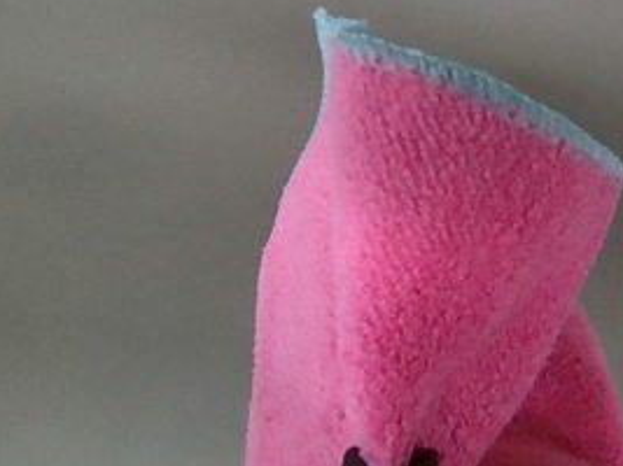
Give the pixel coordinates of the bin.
Not in this picture
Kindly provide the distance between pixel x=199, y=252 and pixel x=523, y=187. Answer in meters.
0.397 metres
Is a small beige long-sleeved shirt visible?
No
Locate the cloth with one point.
x=439, y=292
